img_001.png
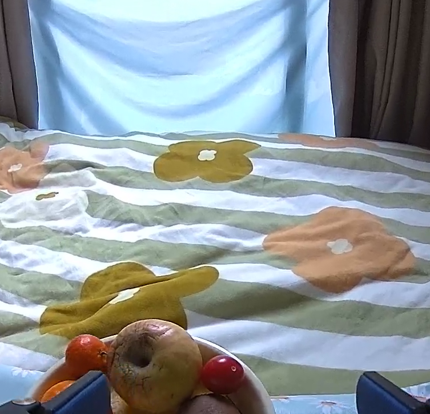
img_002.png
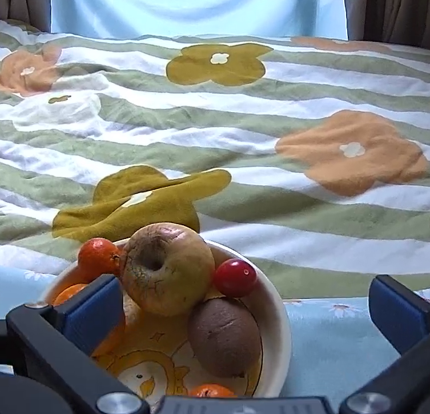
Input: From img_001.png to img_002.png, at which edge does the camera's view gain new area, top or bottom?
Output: bottom
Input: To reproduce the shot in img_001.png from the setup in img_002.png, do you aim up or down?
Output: up
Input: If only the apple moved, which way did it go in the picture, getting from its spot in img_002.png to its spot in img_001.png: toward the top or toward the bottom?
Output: toward the bottom
